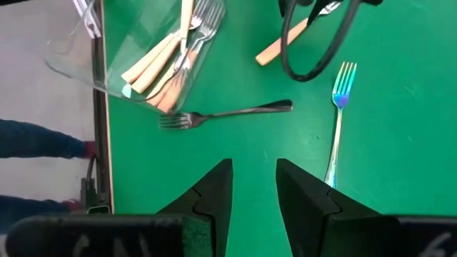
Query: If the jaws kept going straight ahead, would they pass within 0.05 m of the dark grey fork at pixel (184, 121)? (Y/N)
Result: N
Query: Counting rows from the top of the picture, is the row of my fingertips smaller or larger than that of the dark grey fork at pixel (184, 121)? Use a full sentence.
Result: The row number is larger for the fingertips.
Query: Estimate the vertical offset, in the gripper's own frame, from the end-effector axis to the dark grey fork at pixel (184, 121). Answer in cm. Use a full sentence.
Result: In gripper coordinates, the vertical correction needed to align with the dark grey fork at pixel (184, 121) is 6.2 cm down.
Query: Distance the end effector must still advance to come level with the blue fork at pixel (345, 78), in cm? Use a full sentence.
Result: In the gripper's forward direction, the gap from the tips to the blue fork at pixel (345, 78) measures 27.8 cm.
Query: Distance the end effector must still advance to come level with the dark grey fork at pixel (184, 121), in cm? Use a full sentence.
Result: The approach depth from the fingertips to the dark grey fork at pixel (184, 121) is about 25.8 cm.
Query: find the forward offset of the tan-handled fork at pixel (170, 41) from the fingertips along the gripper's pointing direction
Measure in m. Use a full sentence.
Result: The fingertips would come level with the tan-handled fork at pixel (170, 41) after a forward move of 0.325 m.
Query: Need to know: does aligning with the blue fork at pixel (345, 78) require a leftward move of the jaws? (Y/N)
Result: N
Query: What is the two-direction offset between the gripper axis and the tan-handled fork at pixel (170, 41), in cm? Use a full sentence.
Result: The in-plane displacement from the gripper axis to the tan-handled fork at pixel (170, 41) amounts to 11.2 cm left and 5.7 cm up.
